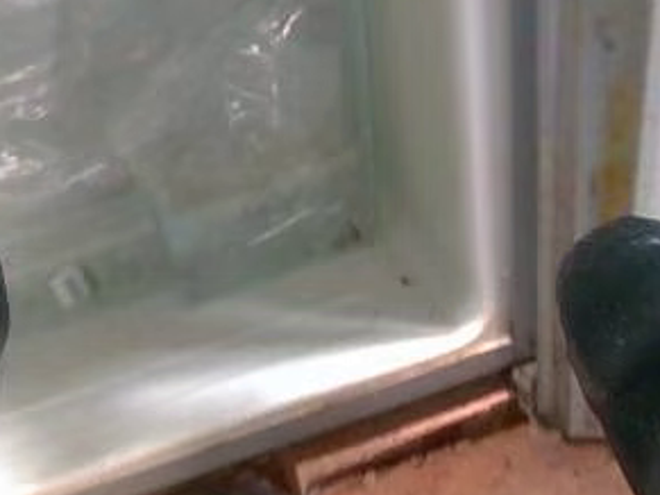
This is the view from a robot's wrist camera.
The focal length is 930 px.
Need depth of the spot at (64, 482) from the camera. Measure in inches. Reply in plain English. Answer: The spot at (64, 482) is at a depth of 16.3 inches.
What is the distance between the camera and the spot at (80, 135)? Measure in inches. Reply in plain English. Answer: Seen from the camera, the spot at (80, 135) lies at a depth of 16.3 inches.
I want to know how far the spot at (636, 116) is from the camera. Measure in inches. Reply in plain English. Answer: The spot at (636, 116) is at a depth of 11.9 inches.
